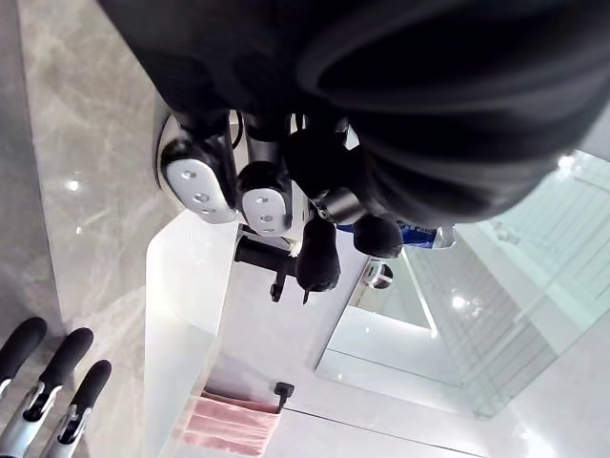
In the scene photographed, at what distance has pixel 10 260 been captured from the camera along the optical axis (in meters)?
0.116

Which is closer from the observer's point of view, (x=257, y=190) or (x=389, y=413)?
(x=257, y=190)

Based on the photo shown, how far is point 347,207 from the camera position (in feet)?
0.282

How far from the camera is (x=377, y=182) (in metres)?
0.070

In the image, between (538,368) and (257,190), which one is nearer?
(257,190)

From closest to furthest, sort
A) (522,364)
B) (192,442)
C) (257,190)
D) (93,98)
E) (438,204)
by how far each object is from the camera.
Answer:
1. (438,204)
2. (257,190)
3. (93,98)
4. (522,364)
5. (192,442)

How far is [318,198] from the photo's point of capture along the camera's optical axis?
8.8 cm

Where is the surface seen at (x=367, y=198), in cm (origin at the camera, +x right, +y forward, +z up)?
(1.5, 7.9, 1.1)

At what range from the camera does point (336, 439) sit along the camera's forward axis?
1131 millimetres

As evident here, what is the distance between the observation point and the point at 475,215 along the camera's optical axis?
65 mm

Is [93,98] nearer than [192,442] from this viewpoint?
Yes

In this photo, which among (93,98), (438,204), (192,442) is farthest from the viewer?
(192,442)

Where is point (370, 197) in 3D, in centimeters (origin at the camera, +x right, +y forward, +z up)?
(1.5, 7.8, 1.1)

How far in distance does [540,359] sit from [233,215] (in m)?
1.081

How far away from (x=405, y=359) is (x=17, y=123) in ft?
3.157

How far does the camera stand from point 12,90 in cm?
8.5

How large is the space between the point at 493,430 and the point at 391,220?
1.308m

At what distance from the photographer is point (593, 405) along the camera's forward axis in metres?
0.922

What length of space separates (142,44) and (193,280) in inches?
22.23

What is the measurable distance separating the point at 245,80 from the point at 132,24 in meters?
0.022

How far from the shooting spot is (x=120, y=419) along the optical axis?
24.5cm

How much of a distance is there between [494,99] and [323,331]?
81.8 cm

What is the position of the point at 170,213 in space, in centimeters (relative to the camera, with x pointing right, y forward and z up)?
(-11.0, 22.2, 2.0)
